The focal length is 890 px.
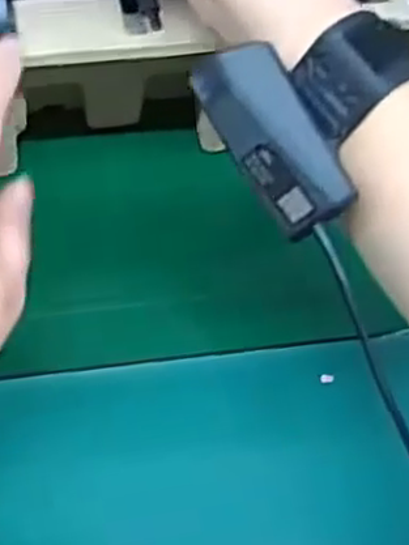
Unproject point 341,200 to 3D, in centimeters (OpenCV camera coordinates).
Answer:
(5.0, -2.6, 32.9)

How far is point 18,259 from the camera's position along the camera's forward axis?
329 mm

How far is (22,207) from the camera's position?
35.3 centimetres

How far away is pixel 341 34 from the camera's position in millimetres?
350

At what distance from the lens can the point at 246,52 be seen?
0.337 m

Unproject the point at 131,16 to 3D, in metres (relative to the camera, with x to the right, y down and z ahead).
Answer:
(-0.035, -0.121, 0.442)

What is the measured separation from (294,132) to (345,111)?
0.032 m

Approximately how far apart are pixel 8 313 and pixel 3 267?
0.017m

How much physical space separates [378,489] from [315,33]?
8.92 inches

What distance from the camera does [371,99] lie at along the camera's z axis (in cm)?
34.4

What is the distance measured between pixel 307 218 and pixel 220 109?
0.051 metres

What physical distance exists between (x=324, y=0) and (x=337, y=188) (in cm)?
8.0

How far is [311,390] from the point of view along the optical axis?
465mm

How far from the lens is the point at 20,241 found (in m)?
0.336

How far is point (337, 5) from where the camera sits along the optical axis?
35.8cm

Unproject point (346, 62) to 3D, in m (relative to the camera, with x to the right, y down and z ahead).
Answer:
(0.054, -0.079, 0.348)

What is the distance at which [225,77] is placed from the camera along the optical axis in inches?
12.96

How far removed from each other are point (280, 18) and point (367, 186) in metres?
0.075
